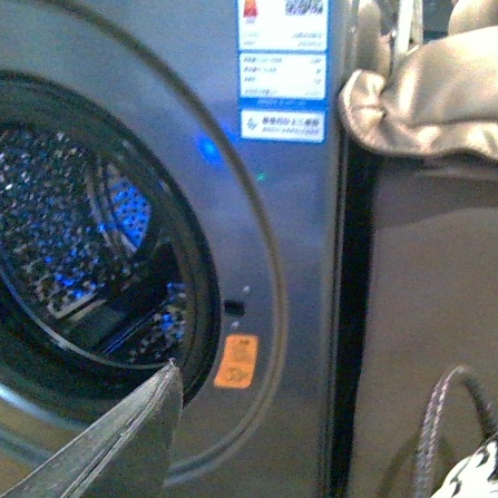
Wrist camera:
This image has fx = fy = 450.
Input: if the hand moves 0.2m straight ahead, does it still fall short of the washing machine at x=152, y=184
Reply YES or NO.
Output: YES.
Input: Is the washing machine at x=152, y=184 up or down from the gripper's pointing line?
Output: Go down.
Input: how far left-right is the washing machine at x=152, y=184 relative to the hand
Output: Around 15.1cm to the left.
